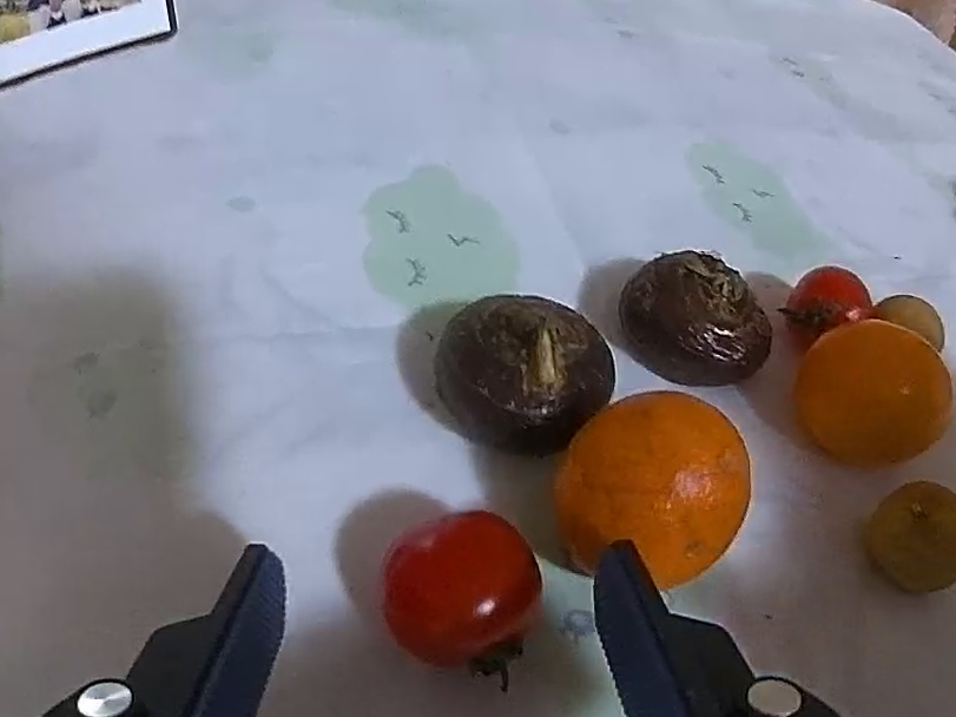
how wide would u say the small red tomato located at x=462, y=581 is 2.7 cm
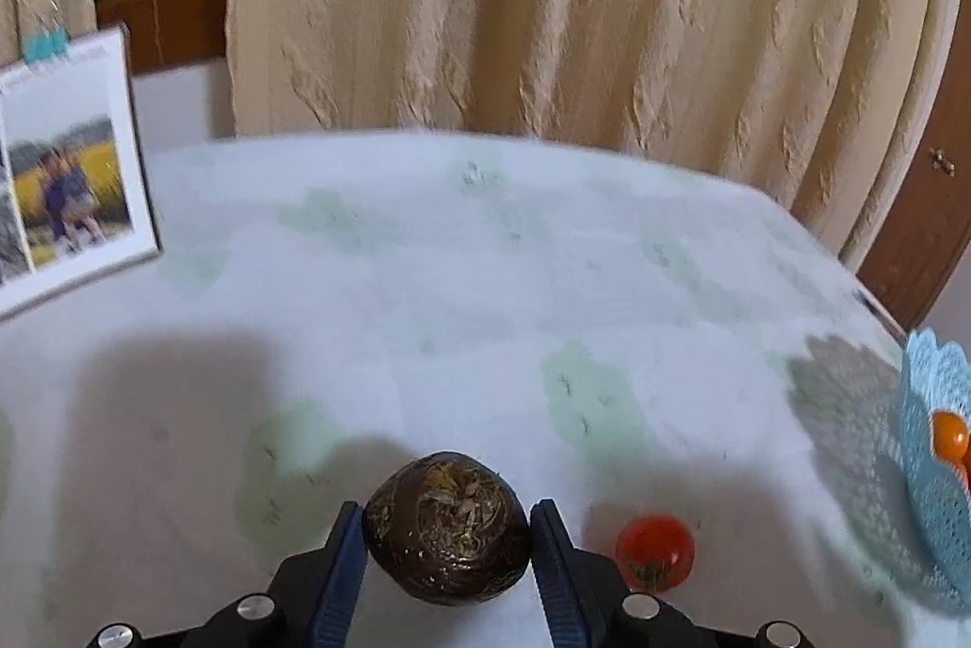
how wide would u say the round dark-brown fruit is 3.8 cm
